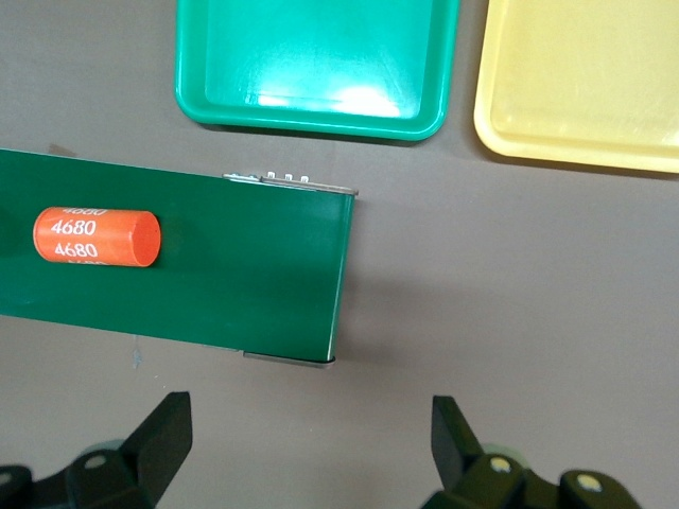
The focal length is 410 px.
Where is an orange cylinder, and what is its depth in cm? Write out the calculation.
Location: (69, 235)
Edges: (95, 263), (98, 209)
Apparent size = √((98 − 95)² + (263 − 209)²) = 54 px
True size ≈ 4.3 cm
Depth = focal length × true size ÷ apparent size = 410 × 4.3 ÷ 54 = 32.6 cm
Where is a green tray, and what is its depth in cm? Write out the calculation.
Location: (246, 275)
Edges: (156, 336), (177, 173)
Apparent size = √((177 − 156)² + (336 − 173)²) = 164 px
True size ≈ 14.5 cm
Depth = focal length × true size ÷ apparent size = 410 × 14.5 ÷ 164 = 36.2 cm
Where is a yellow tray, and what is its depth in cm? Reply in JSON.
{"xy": [578, 76], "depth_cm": 38.1}
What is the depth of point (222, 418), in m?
0.45
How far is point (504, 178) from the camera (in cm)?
40.0
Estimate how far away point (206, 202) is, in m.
0.35
